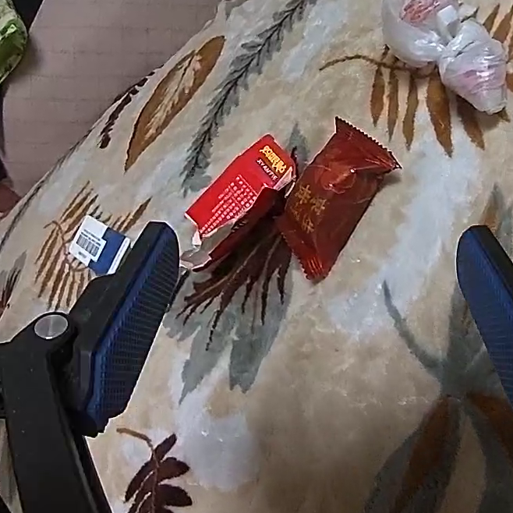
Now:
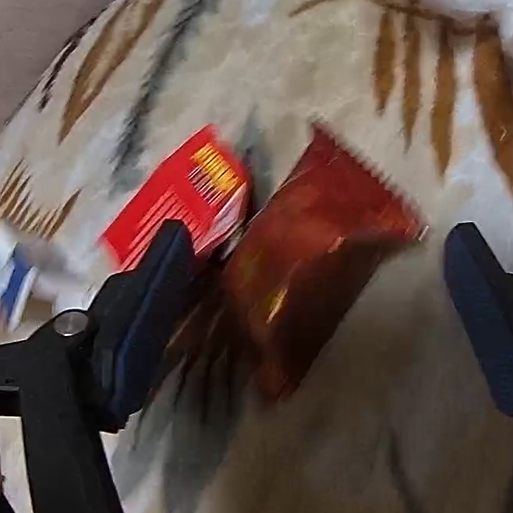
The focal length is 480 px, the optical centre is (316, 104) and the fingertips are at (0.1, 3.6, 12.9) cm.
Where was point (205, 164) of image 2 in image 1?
[267, 156]
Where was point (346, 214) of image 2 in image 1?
[358, 158]
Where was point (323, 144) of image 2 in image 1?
[345, 128]
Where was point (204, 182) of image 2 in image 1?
[268, 165]
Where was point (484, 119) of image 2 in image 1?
[431, 119]
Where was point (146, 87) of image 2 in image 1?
[206, 125]
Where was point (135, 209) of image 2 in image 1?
[209, 195]
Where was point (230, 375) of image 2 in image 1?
[282, 280]
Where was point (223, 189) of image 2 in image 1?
[280, 169]
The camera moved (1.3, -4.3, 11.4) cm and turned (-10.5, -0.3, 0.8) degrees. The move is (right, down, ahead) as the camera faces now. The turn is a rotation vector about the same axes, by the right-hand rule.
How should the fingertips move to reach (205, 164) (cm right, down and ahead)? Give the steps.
In image 1: (267, 156)
Lens distortion: small
Corrected for the turn = (267, 156) rotated by (10.5, 0.3, -0.8) degrees = (270, 68)
Parallax in y = 68 - 164 = -96 px
Pixels from centre = 68 - 104 = -36 px
Depth = (focal length * move down - pixels from centre * move ahead) / parallax = (480 * (-4.3) - (-36) * 11.4) / (-96) = (-2064 - (-410.4)) / (-96) = -1653.6 / (-96) = 17.2 cm
Right of the camera = (x - centre x) * depth / focal length = (205 - 316) * 17.2 / 480 = -4.0 cm
Down from the camera = (y - centre y) * depth / focal length = (164 - 104) * 17.2 / 480 = 2.1 cm
Offset = (right, down, depth) - fingertips = (-4.0, 2.1, 17.2) - (0.1, 3.6, 12.9) = (-4.1, -1.5, 4.3) cm
Between the fingers? no
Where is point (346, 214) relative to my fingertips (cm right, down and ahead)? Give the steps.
In image 1: (358, 158)
Lens distortion: small
Corrected for the turn = (358, 158) rotated by (10.5, 0.3, -0.8) degrees = (361, 69)
Parallax in y = 69 - 214 = -145 px
Pixels from centre = 69 - 104 = -35 px
Depth = (focal length * move down - pixels from centre * move ahead) / parallax = (480 * (-4.3) - (-35) * 11.4) / (-145) = (-2064 - (-399)) / (-145) = -1665 / (-145) = 11.5 cm
Right of the camera = (x - centre x) * depth / focal length = (346 - 316) * 11.5 / 480 = 0.7 cm
Down from the camera = (y - centre y) * depth / focal length = (214 - 104) * 11.5 / 480 = 2.6 cm
Offset = (right, down, depth) - fingertips = (0.7, 2.6, 11.5) - (0.1, 3.6, 12.9) = (0.6, -1.0, -1.4) cm
Between the fingers? maybe
